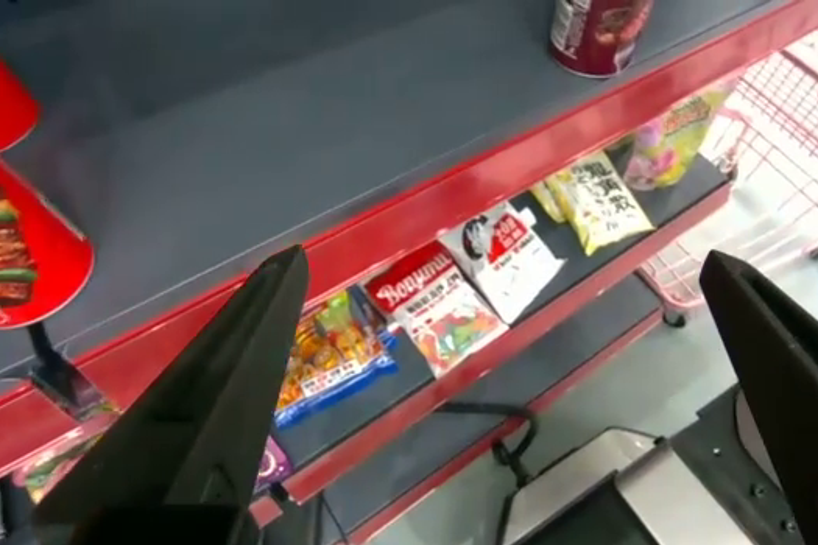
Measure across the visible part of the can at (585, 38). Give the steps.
Real span: about 6.1 cm
Edge pixels: (550, 38), (636, 38)
Span in the image = 636 - 550 = 86 px
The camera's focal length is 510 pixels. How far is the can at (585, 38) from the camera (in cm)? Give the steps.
Depth = focal length * real span / span in the image = 510 * 6.1 / 86 = 36.2 cm
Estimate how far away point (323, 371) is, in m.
0.654
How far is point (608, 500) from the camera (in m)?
0.308
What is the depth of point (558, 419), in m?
1.201
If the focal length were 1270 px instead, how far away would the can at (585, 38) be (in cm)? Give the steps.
Depth = focal length * real span / span in the image = 1270 * 6.1 / 86 = 90.1 cm
